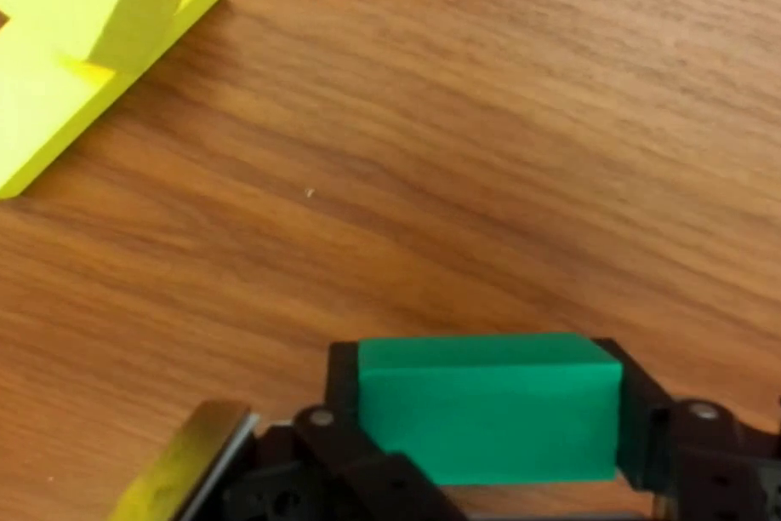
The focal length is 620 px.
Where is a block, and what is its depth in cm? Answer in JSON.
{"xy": [492, 417], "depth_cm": 14.2}
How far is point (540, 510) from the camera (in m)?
0.203
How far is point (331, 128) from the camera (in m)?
0.181
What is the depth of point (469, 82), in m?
0.175
